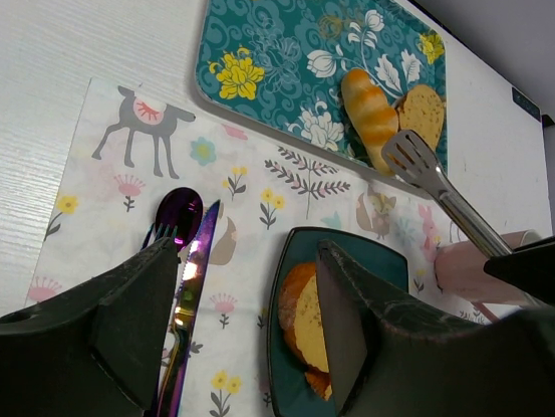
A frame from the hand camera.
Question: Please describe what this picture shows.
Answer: A dark gripper is positioned over a table laid with a placemat decorated with animals and flowers, shiny cutlery, a dark green dish holding bread-like food, a floral teal board with more bread-like items, a pair of metal tongs and a pink cup.

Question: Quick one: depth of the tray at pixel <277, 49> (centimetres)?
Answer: 43.1 centimetres

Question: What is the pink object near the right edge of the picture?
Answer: A cup or mug

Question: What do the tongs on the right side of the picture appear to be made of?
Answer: Metal

